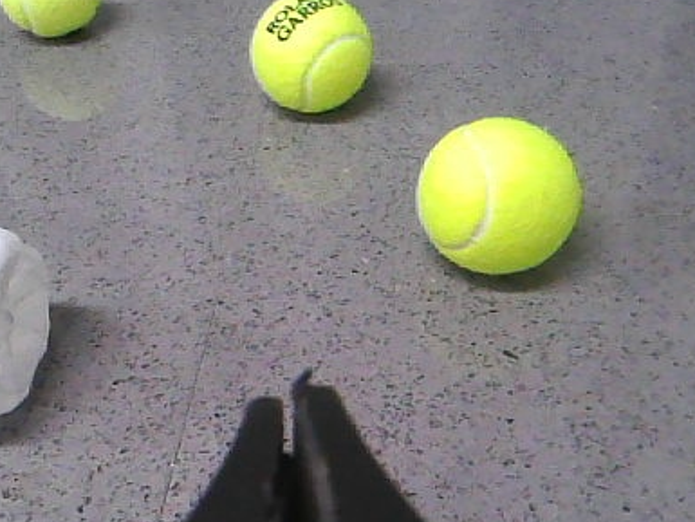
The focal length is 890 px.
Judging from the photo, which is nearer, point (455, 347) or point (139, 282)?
point (455, 347)

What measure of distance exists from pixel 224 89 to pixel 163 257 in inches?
6.34

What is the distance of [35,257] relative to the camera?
0.335 metres

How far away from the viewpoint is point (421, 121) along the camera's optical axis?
1.626 ft

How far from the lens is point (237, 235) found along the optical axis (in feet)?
1.372

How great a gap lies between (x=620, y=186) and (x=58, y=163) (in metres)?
0.289

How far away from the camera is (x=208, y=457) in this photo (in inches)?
12.55

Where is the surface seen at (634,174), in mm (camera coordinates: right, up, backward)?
(141, 43, -452)

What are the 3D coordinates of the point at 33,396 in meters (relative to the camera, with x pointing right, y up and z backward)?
(-0.122, -0.053, -0.342)

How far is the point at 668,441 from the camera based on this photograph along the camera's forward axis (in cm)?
32.6

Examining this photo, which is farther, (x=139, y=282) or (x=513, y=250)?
(x=139, y=282)

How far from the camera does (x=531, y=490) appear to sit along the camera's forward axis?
0.309 meters

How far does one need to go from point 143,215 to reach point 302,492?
1.167 ft

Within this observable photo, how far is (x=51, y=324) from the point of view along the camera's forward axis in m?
0.373

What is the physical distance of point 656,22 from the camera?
1.919 ft

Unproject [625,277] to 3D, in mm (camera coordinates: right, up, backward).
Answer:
(118, -7, -393)

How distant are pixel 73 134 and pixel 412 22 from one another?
0.792ft

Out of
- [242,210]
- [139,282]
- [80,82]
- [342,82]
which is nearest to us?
[139,282]

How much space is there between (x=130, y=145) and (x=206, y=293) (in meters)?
0.137

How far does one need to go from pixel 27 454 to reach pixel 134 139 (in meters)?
0.215

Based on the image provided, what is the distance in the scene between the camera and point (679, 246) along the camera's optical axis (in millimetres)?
409

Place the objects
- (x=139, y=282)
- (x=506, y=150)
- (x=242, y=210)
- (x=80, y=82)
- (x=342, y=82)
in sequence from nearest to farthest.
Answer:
(x=506, y=150) → (x=139, y=282) → (x=242, y=210) → (x=342, y=82) → (x=80, y=82)

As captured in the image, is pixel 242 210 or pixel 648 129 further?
pixel 648 129
